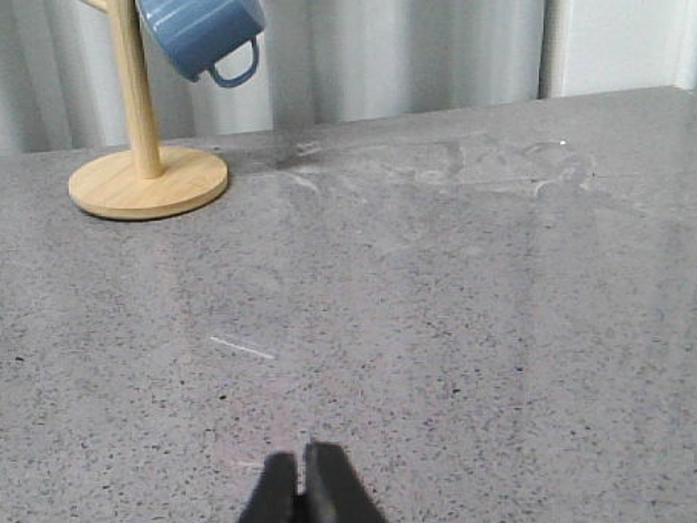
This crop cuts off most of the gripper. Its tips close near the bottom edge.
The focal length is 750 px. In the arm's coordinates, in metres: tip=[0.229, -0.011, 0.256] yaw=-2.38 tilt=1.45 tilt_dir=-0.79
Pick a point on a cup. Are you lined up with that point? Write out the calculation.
Cup: pixel (201, 13)
Going straight down, the gripper lands: below the picture
Offset right in the picture ≈ -0.059 m
Offset up in the picture ≈ 0.444 m
Picture right, in the arm's axes = (cos(yaw), sin(yaw)) = (cos(-2.38), sin(-2.38)) = (-0.724, -0.690)
Picture up, in the arm's axes = (-sin(yaw), cos(yaw)) = (0.690, -0.724)
Move = offset right × picture right + offset up × picture up = -0.059 × (-0.724, -0.690) + 0.444 × (0.690, -0.724) = (0.349, -0.281) m
Target = tip + move = (0.229, -0.011) + (0.349, -0.281) = (0.578, -0.292) m
Length of the move = √(0.349² + (-0.281)²) = 0.448 m
Lined up (within 0.02 m)? 0.448 ≥ 0.02, so no
